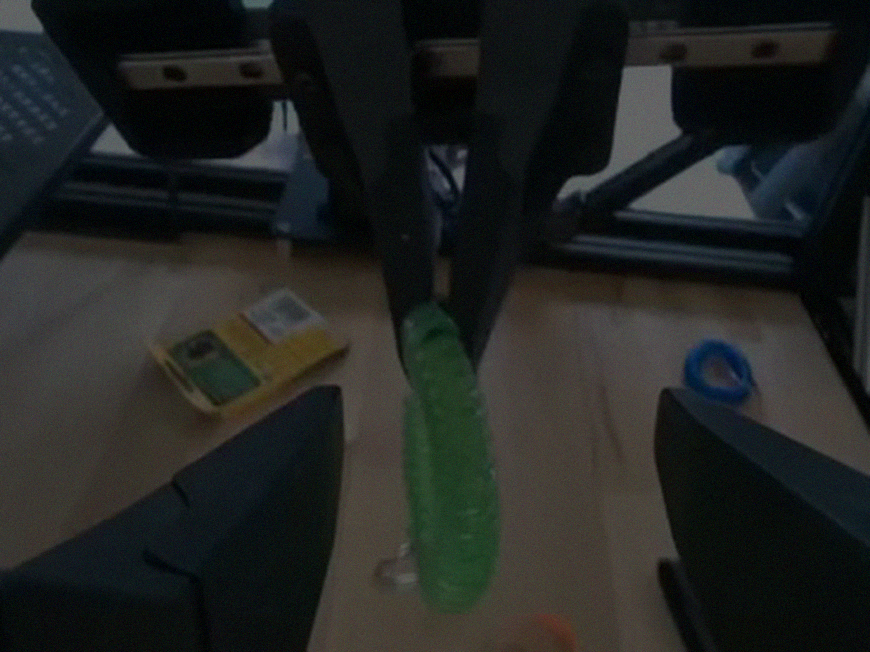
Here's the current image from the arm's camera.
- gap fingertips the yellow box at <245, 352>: 15.7 in
